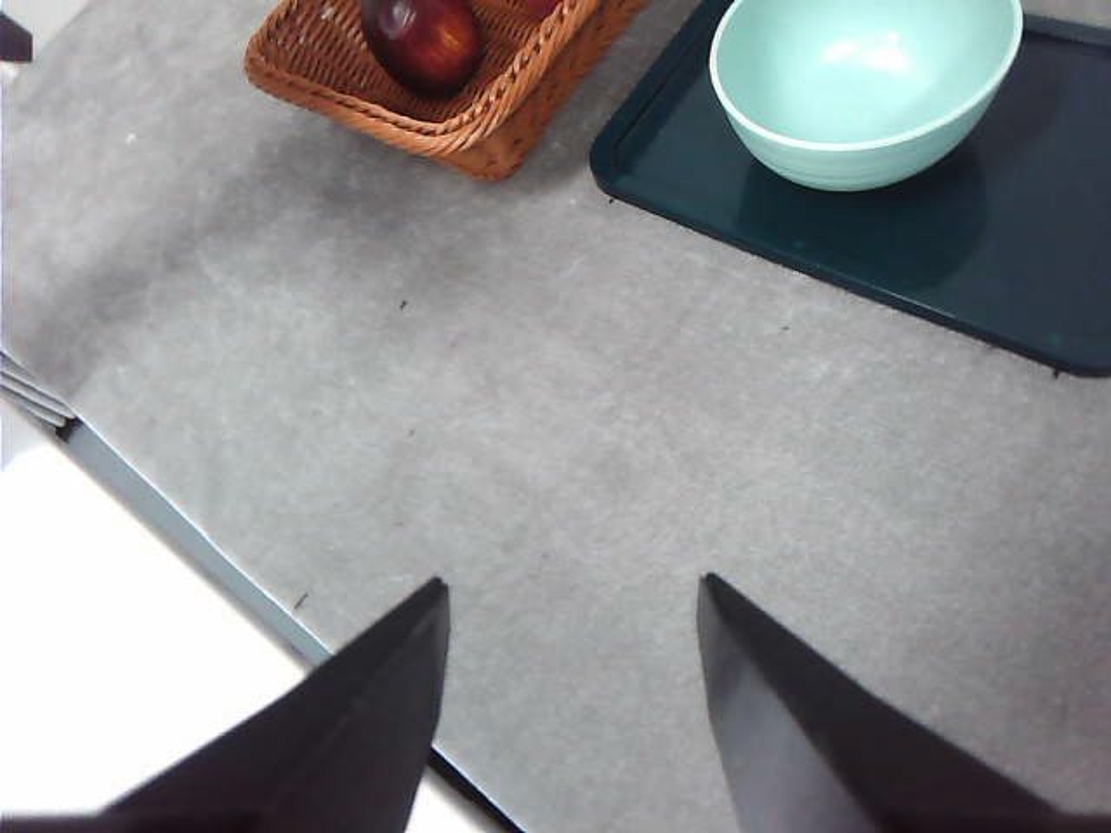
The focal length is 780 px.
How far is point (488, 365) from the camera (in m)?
0.381
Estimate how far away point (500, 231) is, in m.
0.416
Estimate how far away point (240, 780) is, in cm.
7.1
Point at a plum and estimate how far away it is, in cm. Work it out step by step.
Position in the image: (420, 39)
Endpoints: (372, 50), (483, 50)
Apparent size = 483 - 372 = 111 px
Actual size ≈ 6.2 cm
Distance from the camera = focal length · actual size / apparent size = 780 · 6.2 / 111 = 43.6 cm
